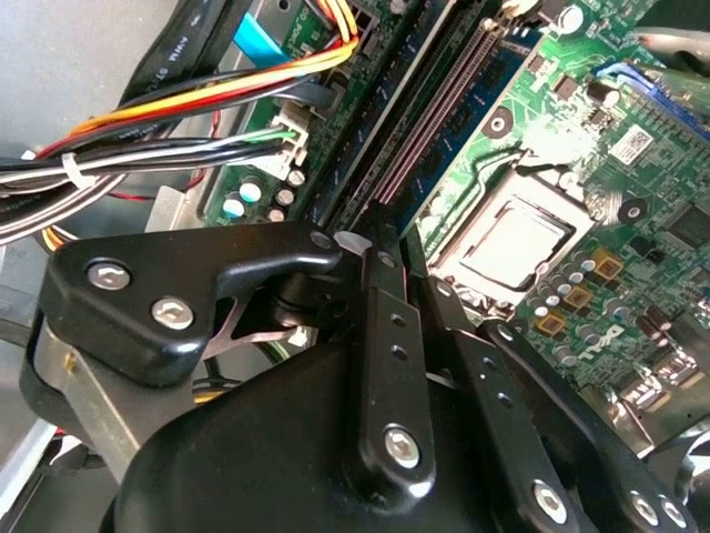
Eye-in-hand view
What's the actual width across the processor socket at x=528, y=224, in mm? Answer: 56 mm
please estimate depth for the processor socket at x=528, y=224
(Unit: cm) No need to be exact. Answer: 18 cm
